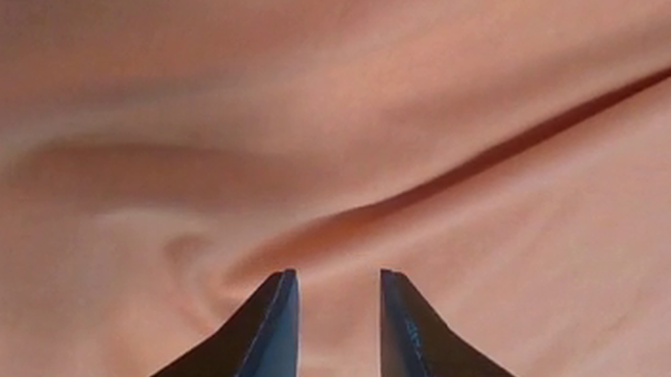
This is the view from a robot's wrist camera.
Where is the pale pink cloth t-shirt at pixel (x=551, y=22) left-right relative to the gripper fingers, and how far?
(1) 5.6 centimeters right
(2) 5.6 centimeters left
(1) 5.6 centimeters right
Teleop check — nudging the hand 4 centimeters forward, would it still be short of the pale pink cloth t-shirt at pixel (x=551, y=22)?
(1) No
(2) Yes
(2) Yes
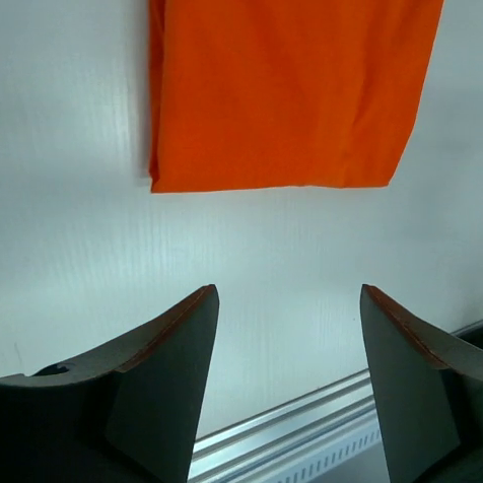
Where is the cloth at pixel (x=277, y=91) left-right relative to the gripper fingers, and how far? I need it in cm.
0.2 centimeters left
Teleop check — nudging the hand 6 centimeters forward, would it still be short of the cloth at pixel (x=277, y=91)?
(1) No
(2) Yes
(2) Yes
